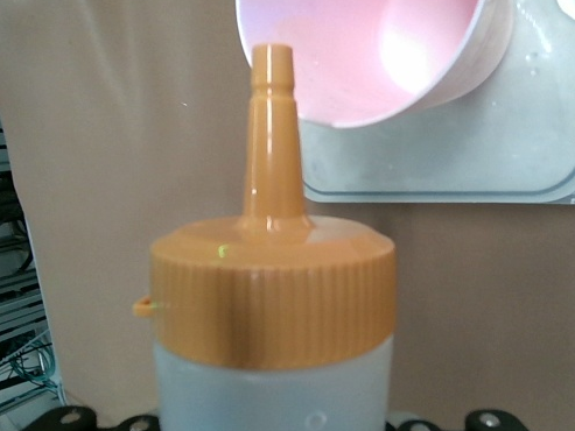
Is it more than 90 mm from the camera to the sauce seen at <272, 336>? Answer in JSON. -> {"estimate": false}
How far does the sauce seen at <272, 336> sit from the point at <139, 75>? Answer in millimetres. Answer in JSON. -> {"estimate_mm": 342}
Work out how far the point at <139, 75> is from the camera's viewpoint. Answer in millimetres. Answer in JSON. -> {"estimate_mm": 365}
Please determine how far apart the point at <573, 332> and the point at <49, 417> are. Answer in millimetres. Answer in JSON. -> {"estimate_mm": 219}
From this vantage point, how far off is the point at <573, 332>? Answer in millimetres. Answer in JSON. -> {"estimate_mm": 208}
